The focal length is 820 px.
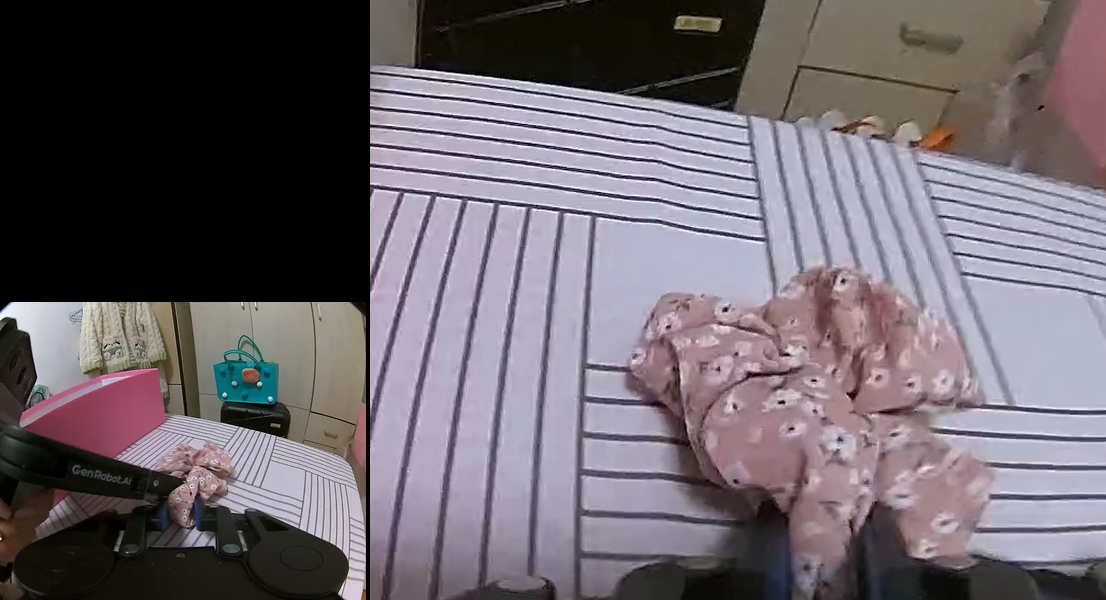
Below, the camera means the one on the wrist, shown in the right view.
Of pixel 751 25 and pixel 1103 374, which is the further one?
pixel 751 25

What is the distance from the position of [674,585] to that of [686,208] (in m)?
0.18

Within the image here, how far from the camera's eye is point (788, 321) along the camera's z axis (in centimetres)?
19.3

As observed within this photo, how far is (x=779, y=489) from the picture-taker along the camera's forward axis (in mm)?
156

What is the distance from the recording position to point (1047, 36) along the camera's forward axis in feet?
3.60

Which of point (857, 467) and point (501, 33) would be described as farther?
point (501, 33)

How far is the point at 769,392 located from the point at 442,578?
3.16 inches

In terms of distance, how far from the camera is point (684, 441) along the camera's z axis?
0.20 m

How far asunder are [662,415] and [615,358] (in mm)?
21

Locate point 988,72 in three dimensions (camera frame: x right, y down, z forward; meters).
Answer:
(0.372, -0.346, 1.166)

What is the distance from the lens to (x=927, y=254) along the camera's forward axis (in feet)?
0.92

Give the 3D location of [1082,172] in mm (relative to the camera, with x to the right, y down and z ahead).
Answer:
(436, -166, 975)

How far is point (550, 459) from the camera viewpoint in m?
0.18

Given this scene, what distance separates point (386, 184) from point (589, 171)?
0.07 m

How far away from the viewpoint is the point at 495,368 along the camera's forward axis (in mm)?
199

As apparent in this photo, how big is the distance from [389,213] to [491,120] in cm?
6.0

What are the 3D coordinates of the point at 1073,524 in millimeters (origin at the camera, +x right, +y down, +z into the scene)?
(93, 62, 210)

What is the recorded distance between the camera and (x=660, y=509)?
7.17 inches

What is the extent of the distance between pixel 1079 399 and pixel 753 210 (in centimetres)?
12.4

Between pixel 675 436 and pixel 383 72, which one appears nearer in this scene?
pixel 675 436

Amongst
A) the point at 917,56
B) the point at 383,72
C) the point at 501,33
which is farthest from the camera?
the point at 917,56

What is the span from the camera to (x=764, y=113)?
1167mm

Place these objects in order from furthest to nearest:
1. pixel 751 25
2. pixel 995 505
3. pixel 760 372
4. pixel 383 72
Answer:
pixel 751 25 → pixel 383 72 → pixel 995 505 → pixel 760 372
